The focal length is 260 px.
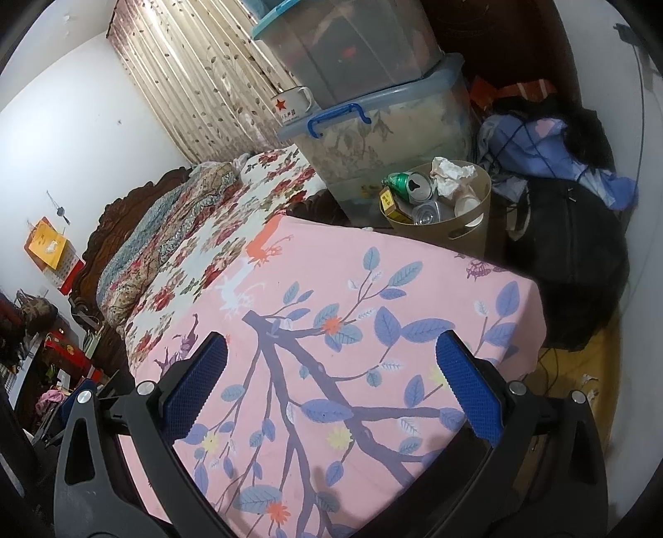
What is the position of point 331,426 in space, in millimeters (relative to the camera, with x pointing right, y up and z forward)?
(1, -159, 218)

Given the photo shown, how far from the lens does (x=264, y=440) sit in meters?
0.232

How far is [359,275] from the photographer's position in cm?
35.2

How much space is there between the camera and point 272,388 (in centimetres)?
28.2

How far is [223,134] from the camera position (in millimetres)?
1640

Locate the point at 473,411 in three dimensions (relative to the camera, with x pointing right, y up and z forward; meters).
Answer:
(0.051, -0.052, 0.070)

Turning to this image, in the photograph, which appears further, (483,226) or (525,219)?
(525,219)

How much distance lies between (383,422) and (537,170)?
2.418 ft

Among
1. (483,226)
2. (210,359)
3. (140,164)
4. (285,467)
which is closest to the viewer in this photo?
(210,359)

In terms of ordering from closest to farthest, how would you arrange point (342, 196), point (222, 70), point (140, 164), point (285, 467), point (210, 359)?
point (210, 359) < point (285, 467) < point (342, 196) < point (222, 70) < point (140, 164)

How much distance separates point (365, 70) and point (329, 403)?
62.4cm

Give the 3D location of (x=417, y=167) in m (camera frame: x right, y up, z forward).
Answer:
(0.187, 0.214, 0.507)

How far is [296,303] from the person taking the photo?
1.234ft

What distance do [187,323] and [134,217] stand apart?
204.0 cm

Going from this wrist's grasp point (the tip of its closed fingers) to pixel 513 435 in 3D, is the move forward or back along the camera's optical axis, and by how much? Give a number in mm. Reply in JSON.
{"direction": "back", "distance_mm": 86}

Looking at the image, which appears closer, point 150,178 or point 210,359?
point 210,359

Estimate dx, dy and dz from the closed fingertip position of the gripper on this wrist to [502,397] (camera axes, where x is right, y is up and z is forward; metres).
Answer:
(0.053, -0.005, -0.070)

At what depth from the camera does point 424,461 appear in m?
0.155

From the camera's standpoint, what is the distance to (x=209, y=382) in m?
0.093

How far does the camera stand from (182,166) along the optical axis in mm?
2167

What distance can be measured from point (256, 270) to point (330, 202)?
0.410 metres

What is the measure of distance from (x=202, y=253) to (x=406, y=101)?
1.005 meters

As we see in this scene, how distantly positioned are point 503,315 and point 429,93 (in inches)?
15.46

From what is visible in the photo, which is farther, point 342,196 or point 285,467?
point 342,196

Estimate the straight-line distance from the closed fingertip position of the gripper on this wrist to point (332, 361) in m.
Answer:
0.162

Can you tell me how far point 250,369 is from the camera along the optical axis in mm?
320

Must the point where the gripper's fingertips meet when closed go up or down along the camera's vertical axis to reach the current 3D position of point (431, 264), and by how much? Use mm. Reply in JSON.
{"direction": "up", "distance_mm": 38}
